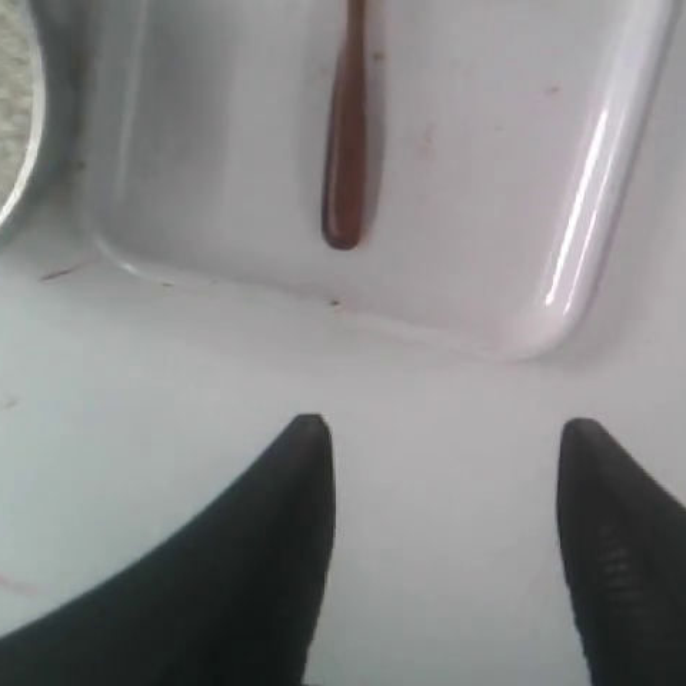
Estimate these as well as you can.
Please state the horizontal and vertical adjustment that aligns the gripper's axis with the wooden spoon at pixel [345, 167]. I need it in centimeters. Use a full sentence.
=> In the tool frame, pointing the fingers straight at the wooden spoon at pixel [345, 167] calls for a shift of 3.7 centimeters to the left and 2.9 centimeters up.
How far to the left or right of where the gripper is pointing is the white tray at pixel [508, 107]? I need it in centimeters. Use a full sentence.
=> The horizontal offset in the image from the tool tip to the white tray at pixel [508, 107] is 2.7 centimeters to the right.
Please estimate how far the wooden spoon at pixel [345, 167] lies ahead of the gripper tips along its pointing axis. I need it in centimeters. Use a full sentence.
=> Counting only the direction the gripper points, the wooden spoon at pixel [345, 167] is ahead of the jaw tips by 16.9 centimeters.
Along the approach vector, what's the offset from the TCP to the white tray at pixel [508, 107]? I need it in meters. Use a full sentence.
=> For the fingertips to be even with the white tray at pixel [508, 107], the arm must advance 0.194 meters.
